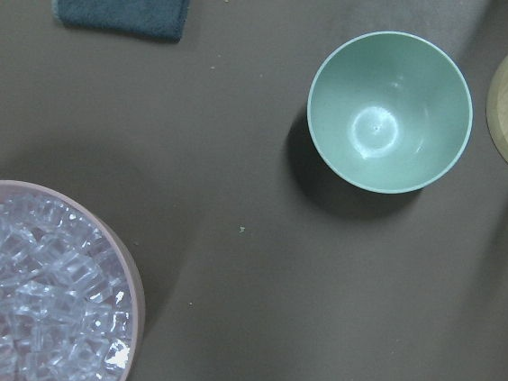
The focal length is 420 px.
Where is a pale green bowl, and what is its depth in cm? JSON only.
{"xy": [391, 104], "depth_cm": 38.3}
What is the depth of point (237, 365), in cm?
37.8
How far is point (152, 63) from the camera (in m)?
0.397
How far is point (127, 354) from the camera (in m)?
0.311
